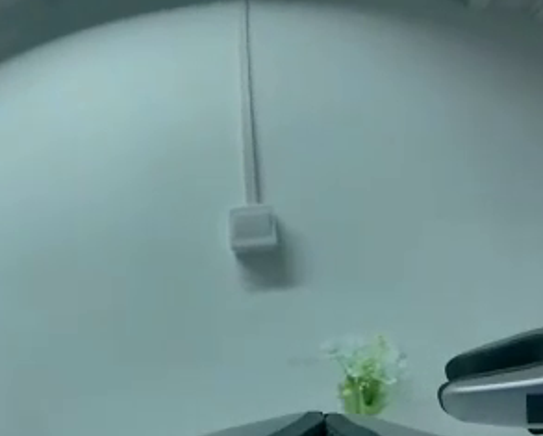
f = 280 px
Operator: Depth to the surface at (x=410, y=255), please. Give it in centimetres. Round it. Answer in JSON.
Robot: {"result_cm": 55}
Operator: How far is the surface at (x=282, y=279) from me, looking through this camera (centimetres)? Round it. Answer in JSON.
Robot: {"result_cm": 54}
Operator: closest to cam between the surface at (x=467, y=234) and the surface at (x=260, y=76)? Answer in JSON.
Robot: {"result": "surface at (x=467, y=234)"}
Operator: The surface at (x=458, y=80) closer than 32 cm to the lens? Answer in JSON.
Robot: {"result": false}
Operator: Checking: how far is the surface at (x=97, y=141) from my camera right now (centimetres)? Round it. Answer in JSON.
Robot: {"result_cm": 68}
